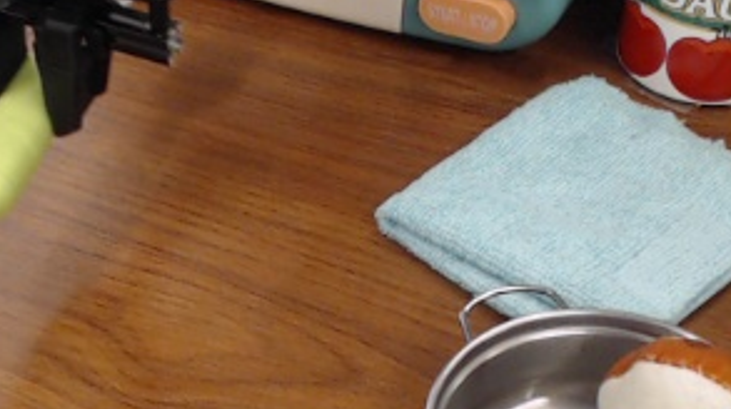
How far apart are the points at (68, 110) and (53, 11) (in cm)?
3.5
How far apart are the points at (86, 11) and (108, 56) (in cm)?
3.5
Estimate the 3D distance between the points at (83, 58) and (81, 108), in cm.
2.4
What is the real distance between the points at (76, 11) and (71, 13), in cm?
0.2
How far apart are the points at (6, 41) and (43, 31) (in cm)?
4.4
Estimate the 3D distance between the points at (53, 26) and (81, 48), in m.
0.010
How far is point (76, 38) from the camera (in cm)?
46.3
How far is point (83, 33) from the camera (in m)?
0.463
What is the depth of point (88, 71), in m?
0.476
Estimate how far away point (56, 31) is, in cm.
46.4
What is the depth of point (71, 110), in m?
0.492
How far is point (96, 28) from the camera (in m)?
0.471
